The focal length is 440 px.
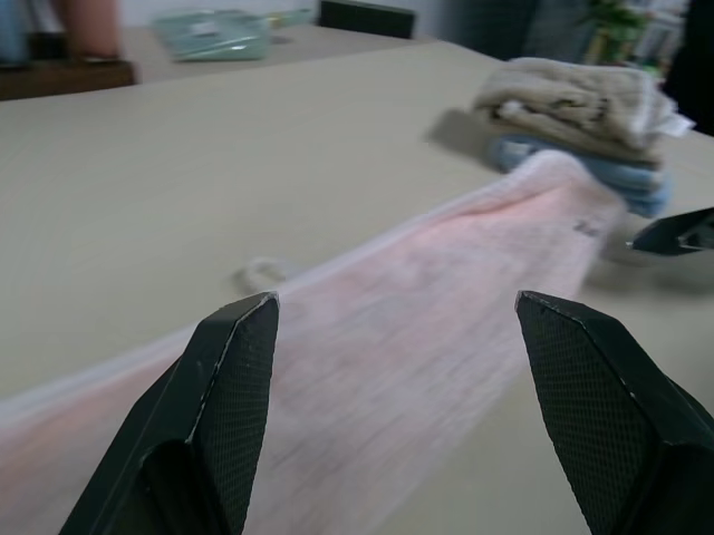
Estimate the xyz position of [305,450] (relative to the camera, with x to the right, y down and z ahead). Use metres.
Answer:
(-0.019, 0.067, 0.162)

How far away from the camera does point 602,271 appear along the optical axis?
28.7cm

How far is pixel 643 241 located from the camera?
0.910ft

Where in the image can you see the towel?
[447,302]

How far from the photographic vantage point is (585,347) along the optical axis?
74mm

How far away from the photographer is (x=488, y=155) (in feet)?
1.359

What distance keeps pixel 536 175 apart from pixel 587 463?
30.4 centimetres

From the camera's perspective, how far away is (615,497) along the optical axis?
66mm

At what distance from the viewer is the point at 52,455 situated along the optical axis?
14.7 cm

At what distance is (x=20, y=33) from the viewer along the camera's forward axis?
35.7 centimetres

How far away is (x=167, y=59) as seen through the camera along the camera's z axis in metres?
0.506

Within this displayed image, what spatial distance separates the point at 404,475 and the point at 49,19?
0.487 metres

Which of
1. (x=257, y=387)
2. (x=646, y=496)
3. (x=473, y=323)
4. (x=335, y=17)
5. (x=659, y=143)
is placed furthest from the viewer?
(x=335, y=17)

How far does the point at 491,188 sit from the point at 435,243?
0.277 feet

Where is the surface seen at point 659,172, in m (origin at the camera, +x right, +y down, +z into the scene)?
(0.249, -0.081, 0.357)

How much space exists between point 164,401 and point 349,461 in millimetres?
114

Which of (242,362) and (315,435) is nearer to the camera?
(242,362)

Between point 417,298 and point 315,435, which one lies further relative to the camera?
point 417,298
